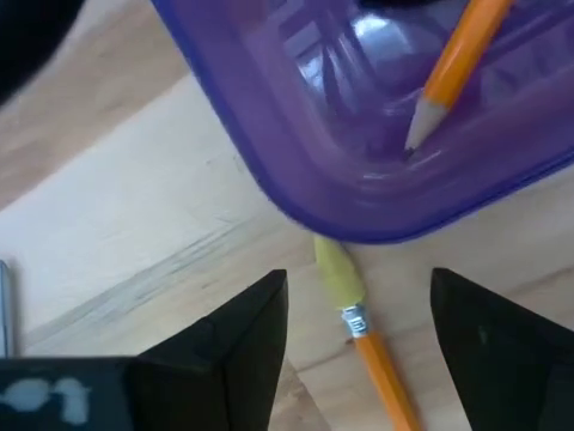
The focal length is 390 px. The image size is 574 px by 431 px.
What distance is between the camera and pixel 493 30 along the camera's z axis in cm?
7.9

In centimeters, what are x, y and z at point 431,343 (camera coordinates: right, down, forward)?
(4.4, 3.9, 11.3)

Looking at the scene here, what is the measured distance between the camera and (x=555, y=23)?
0.265ft

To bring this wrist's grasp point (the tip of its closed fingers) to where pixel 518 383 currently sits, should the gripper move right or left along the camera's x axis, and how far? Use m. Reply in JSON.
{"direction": "right", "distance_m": 0.019}

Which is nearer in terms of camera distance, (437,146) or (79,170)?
(437,146)

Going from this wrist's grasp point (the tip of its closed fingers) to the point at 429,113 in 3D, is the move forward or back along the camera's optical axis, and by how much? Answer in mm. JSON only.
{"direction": "back", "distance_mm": 19}

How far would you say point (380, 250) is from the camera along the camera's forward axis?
111 mm

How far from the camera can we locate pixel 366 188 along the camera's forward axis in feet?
0.327

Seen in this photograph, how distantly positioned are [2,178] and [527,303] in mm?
178

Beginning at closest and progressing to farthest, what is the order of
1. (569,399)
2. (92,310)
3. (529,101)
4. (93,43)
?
(569,399) < (529,101) < (93,43) < (92,310)

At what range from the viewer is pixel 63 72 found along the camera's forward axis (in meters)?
0.127

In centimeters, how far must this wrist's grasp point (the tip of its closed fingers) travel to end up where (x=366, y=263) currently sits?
0.8

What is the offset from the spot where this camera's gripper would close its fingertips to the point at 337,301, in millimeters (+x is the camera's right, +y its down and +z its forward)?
(-6, 6, 10)

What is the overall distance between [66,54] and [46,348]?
0.379 ft

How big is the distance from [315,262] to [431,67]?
0.207ft

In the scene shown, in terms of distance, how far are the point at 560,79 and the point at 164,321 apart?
14.1 centimetres

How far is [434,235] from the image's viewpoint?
4.12 inches

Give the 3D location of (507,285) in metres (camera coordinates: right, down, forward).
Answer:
(0.061, 0.020, 0.102)

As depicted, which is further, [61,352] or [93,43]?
[61,352]

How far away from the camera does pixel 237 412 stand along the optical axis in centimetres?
6.3

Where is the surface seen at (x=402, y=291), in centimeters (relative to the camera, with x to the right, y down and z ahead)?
(3.4, 2.3, 11.2)

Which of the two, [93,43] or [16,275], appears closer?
[93,43]

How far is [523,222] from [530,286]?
0.019 meters

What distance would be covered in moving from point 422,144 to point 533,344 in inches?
2.09

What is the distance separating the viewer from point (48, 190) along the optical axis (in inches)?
5.63

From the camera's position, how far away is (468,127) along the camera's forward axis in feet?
0.301

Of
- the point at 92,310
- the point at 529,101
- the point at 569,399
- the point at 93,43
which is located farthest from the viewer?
the point at 92,310
